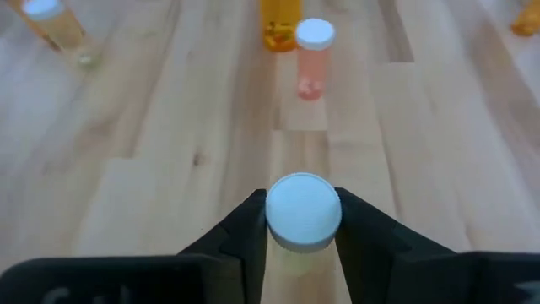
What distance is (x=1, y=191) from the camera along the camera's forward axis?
8.11 inches

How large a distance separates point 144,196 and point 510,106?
0.302m

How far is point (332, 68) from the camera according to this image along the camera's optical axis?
0.839ft

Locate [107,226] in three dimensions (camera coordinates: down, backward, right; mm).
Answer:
(50, -189, -115)

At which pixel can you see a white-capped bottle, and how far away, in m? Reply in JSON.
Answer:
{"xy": [303, 214], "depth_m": 0.090}

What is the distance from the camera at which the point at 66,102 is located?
24.8 cm

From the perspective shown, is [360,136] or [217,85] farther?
[217,85]

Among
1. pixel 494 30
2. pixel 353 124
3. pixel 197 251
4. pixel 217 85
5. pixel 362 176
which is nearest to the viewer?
pixel 197 251

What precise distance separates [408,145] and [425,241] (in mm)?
166

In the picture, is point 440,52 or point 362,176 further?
point 440,52

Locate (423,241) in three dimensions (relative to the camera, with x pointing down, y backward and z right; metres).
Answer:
(0.021, -0.064, 0.035)

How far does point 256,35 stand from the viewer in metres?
0.284

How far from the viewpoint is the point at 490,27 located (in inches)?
10.89

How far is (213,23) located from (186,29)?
31mm

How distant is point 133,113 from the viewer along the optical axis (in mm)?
239

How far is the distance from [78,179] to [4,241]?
0.191 ft

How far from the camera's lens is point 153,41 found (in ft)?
0.936

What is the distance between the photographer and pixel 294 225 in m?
0.088
